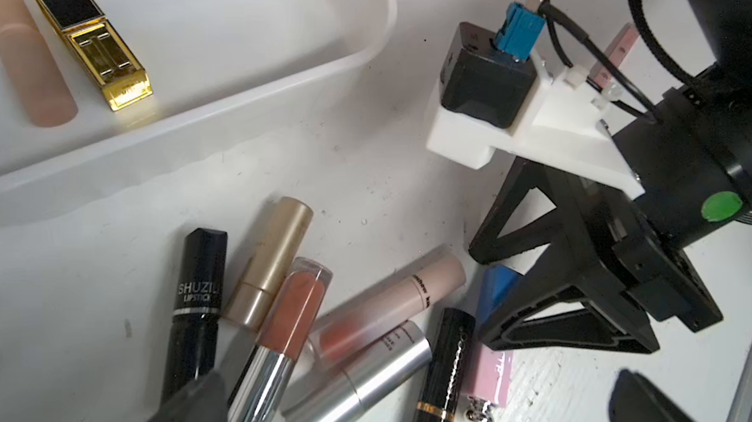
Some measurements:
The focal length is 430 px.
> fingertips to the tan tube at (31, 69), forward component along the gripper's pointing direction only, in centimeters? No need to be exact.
15
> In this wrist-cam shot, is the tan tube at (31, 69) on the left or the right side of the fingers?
left
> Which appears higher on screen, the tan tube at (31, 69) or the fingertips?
the tan tube at (31, 69)
